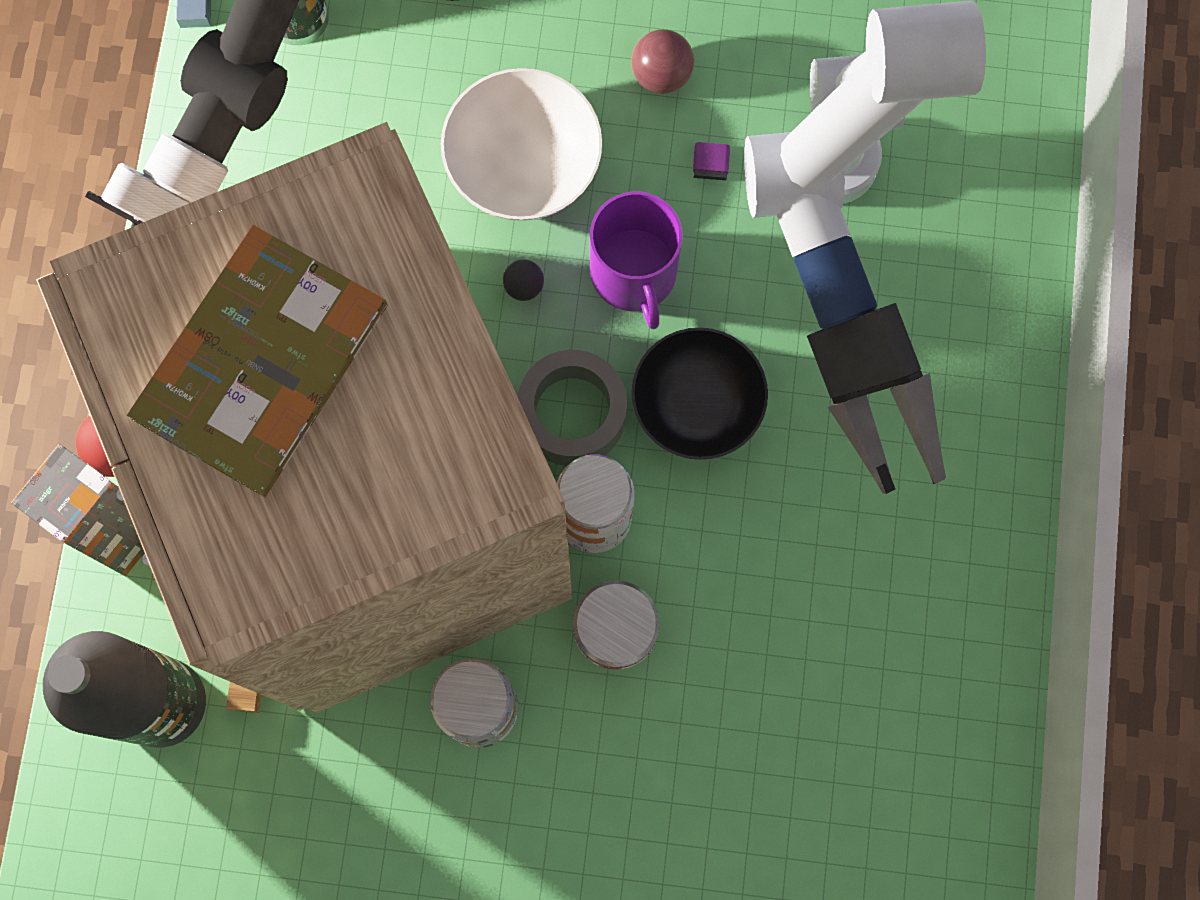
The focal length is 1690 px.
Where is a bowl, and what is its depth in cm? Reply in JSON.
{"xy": [521, 144], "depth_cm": 180.0}
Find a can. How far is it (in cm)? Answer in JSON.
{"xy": [616, 624], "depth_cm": 165.7}
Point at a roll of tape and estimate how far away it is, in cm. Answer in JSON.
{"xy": [585, 371], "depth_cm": 171.2}
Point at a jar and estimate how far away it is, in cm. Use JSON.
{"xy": [596, 502], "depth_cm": 157.9}
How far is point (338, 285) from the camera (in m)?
1.258
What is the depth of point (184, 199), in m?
1.491
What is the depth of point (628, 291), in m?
1.700
